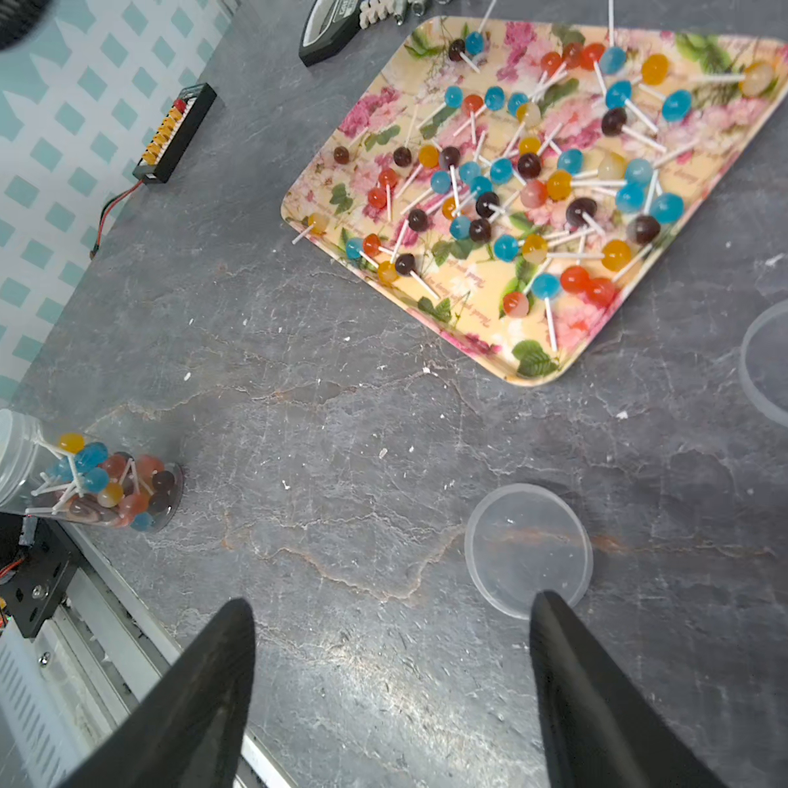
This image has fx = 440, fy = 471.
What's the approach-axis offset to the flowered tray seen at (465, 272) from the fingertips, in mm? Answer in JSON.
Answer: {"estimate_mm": 221}
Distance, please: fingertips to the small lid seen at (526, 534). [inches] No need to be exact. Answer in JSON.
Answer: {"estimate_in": 5}
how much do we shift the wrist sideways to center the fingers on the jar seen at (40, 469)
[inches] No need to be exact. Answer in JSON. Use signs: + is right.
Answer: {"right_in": -8}
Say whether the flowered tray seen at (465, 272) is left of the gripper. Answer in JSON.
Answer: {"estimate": false}
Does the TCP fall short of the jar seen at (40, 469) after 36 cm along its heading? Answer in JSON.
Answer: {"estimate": false}
